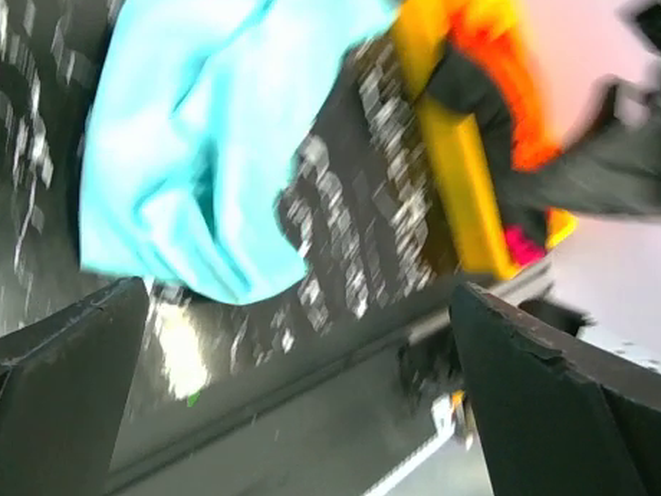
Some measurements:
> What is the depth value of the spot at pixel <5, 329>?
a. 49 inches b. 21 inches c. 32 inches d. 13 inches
d
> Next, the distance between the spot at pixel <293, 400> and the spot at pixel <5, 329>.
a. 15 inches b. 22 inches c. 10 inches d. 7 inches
c
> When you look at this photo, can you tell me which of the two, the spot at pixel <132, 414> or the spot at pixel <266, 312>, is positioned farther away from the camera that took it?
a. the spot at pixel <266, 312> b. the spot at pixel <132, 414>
a
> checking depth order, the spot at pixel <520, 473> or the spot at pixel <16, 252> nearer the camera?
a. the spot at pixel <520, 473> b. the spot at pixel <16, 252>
a
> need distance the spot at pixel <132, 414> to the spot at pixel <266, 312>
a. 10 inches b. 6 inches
b
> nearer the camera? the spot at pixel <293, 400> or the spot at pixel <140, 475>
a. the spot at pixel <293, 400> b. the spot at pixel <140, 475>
b
